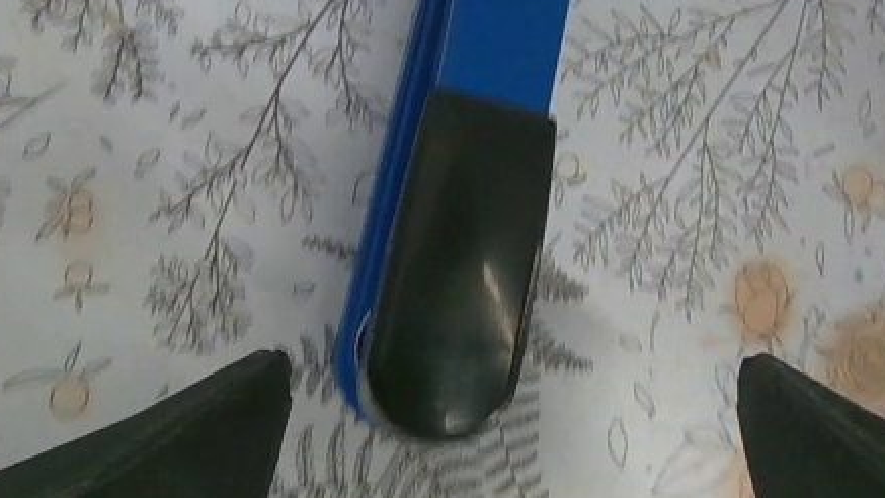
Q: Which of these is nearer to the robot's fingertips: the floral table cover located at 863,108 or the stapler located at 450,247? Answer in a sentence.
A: It would be the stapler.
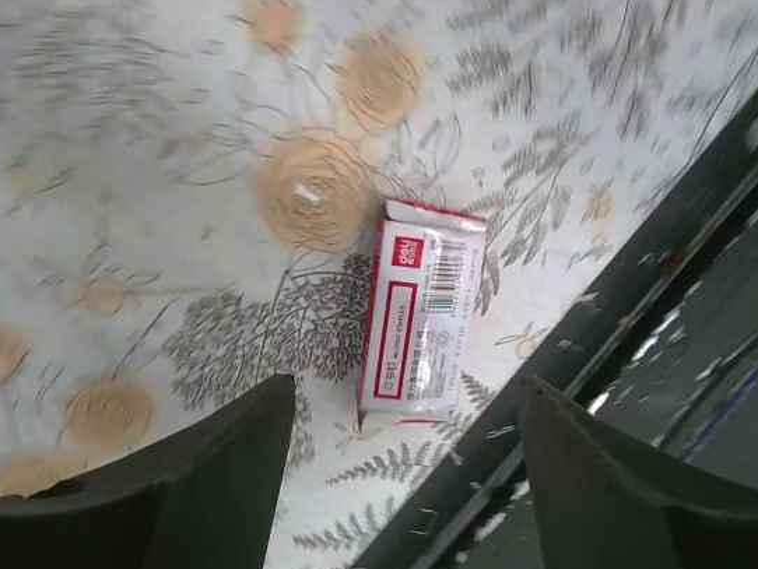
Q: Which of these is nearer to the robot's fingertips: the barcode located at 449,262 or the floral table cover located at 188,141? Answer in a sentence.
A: It would be the barcode.
